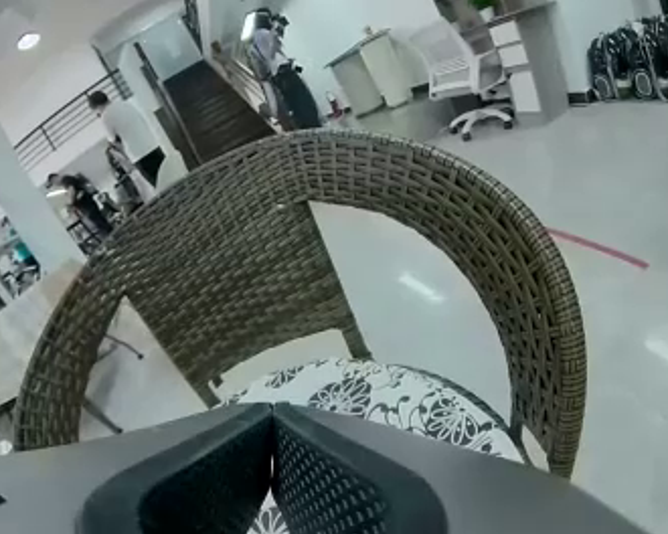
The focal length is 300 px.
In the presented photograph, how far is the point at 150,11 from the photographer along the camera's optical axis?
484.7 centimetres

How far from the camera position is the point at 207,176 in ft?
1.115

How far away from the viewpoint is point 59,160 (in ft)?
16.191

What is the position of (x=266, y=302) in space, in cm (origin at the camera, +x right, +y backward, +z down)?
(-8.3, -37.0, 4.5)

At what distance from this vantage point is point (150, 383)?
1.183 m

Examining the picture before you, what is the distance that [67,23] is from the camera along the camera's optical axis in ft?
12.144

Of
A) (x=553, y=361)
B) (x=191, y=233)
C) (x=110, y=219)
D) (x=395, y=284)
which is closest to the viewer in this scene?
(x=553, y=361)

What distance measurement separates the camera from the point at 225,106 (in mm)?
4677

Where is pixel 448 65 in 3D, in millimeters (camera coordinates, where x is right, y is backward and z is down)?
(811, -1811, -1329)

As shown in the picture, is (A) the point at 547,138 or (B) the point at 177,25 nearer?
(A) the point at 547,138

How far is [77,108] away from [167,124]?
4199 mm

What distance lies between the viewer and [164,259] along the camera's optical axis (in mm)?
345

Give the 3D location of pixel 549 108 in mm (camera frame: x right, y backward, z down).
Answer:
(1386, -1638, -960)

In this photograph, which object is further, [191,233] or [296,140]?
[191,233]

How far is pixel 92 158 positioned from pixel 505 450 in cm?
771.9

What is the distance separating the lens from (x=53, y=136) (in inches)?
186.09

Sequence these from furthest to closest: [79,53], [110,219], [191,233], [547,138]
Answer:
[79,53]
[110,219]
[547,138]
[191,233]

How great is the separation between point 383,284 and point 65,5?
785.3 cm

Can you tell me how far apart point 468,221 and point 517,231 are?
0.041m

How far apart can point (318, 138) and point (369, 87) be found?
344.1 cm

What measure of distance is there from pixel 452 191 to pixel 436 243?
48 millimetres

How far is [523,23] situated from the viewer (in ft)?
4.497

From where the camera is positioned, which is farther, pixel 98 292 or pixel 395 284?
pixel 395 284
